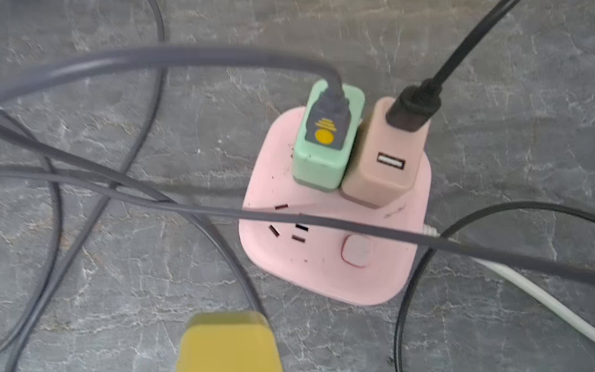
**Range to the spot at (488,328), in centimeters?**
24 centimeters.

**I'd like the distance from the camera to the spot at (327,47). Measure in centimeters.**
29 centimeters.

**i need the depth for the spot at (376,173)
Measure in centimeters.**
18 centimeters.

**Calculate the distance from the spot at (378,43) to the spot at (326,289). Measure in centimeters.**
17 centimeters.

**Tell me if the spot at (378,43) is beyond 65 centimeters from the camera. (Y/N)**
N.

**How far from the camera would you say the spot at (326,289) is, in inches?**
8 inches.

